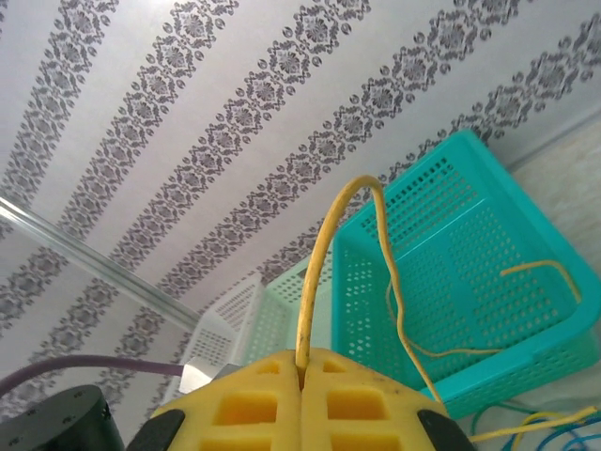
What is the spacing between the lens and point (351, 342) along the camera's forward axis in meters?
0.444

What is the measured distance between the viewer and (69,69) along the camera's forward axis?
60.7 cm

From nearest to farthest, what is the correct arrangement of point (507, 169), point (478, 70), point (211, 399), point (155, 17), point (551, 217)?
point (211, 399) < point (551, 217) < point (478, 70) < point (155, 17) < point (507, 169)

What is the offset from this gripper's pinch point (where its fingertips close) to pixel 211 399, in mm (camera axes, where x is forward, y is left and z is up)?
(-25, 17, 4)

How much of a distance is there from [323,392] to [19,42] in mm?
774

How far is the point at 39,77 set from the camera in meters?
0.628

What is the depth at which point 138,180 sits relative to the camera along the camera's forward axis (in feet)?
2.422

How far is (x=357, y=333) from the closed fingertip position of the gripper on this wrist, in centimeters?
38.6

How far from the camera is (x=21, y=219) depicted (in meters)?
0.840

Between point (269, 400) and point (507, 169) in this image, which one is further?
point (507, 169)

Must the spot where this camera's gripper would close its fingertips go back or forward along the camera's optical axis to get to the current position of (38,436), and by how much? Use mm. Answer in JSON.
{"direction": "forward", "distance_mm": 107}

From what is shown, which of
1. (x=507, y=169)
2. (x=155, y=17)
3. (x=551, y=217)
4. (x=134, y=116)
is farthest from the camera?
(x=134, y=116)

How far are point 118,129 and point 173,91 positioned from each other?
0.144 metres

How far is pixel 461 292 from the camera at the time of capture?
0.468m

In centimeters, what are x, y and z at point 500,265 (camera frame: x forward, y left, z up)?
(44.7, -24.3, -4.4)

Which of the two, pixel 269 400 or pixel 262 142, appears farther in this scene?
pixel 262 142

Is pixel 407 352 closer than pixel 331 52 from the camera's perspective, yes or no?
Yes

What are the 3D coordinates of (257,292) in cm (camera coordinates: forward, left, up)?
(75.3, 8.7, -12.8)

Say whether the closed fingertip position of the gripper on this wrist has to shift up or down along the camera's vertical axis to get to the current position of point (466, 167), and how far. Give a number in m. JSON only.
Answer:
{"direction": "up", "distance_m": 0.123}

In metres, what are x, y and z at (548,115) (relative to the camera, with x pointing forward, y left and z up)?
(0.515, -0.350, 0.161)

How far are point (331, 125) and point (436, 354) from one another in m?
0.367

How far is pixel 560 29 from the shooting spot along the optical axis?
45.1 cm

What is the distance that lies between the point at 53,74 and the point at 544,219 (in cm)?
74.4

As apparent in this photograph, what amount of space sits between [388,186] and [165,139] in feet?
1.313

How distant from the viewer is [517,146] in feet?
1.809

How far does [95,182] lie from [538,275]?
788 millimetres

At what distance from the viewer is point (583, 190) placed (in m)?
0.426
